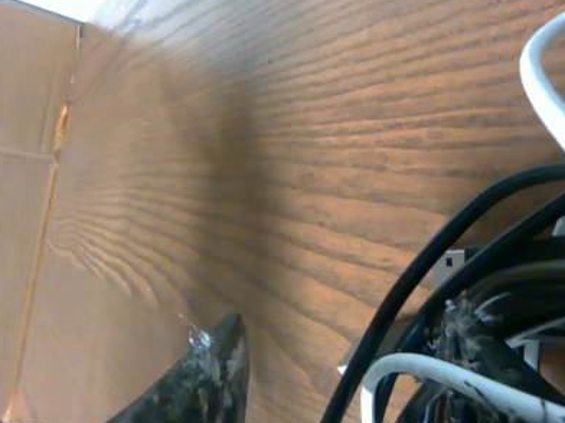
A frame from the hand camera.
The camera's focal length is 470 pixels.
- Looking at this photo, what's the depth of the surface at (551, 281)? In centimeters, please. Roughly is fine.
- 9 cm
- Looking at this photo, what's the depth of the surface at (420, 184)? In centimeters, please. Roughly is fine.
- 14 cm
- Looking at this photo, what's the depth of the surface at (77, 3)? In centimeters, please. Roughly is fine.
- 70 cm
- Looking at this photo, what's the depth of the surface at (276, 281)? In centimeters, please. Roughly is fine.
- 20 cm
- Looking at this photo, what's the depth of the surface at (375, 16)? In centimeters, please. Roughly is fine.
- 17 cm
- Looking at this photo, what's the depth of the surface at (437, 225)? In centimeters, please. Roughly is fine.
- 13 cm
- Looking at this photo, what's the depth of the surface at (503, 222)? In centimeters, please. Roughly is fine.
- 12 cm
